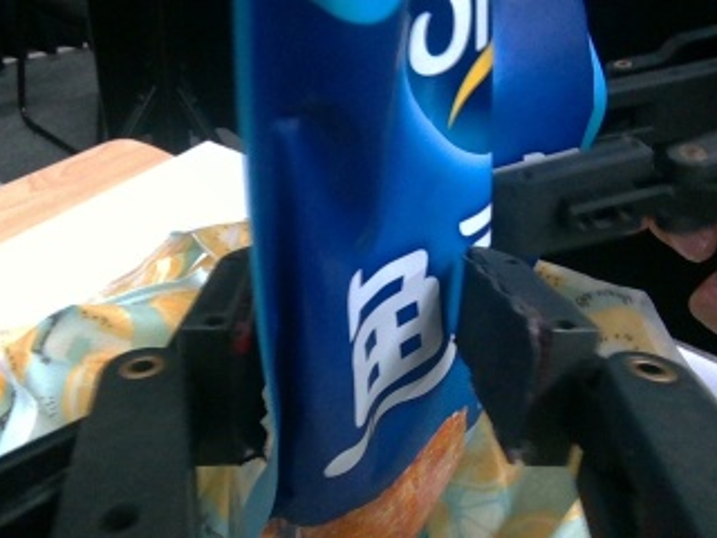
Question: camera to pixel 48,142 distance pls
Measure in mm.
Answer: 1469 mm.

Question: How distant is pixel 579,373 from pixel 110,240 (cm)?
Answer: 30.6 cm.

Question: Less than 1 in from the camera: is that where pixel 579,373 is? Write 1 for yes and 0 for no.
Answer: 0

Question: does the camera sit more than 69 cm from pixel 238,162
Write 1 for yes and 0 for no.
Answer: 0

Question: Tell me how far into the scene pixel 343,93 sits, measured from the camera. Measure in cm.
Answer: 6.3 cm.

